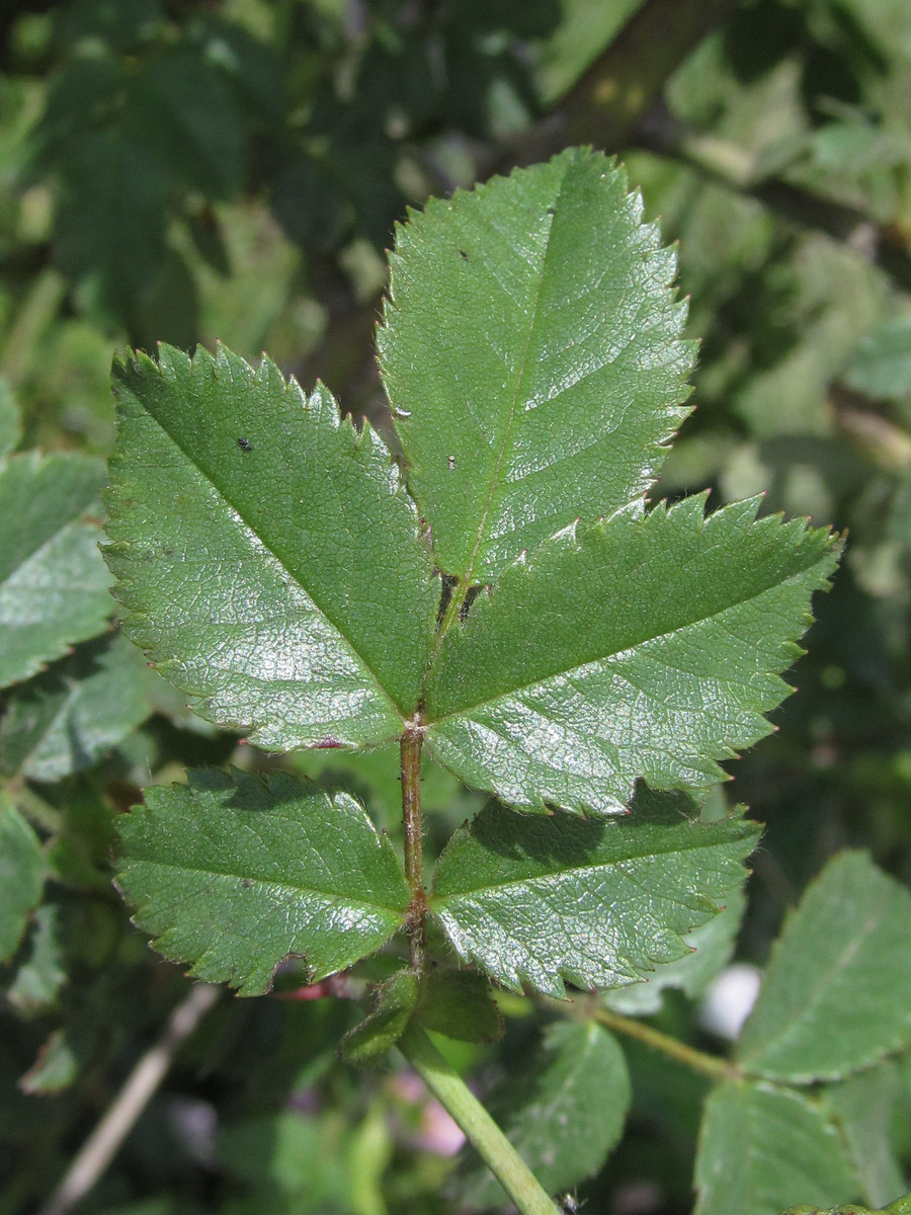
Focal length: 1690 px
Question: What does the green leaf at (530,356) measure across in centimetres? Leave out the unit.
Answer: 2.1

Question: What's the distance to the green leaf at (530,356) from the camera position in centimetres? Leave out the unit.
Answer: 11.3

